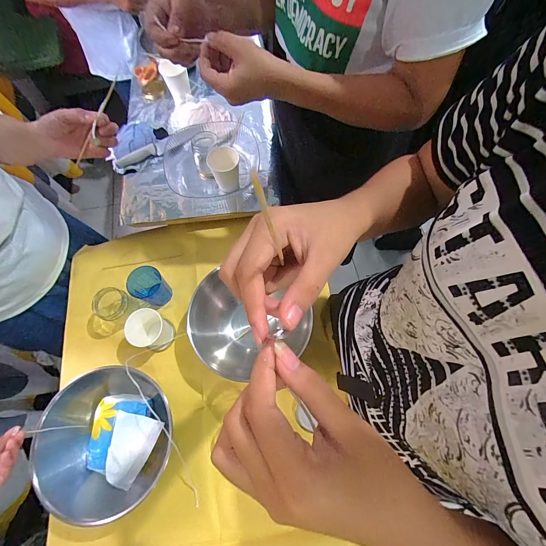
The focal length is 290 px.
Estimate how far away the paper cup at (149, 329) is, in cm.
60.5
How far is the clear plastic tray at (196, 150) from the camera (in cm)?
73.6
